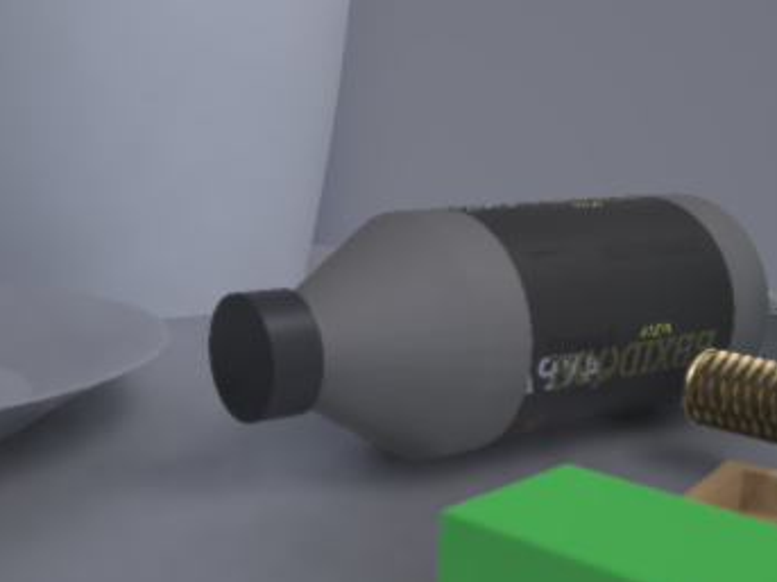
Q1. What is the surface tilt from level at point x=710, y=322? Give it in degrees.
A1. ~88°

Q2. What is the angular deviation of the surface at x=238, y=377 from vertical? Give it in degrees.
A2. ~0°

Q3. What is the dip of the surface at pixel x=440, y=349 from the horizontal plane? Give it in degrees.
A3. ~85°

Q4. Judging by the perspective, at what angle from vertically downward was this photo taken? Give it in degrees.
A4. ~80°

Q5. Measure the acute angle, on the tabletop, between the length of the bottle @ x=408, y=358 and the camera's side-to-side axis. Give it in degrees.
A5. ~37°

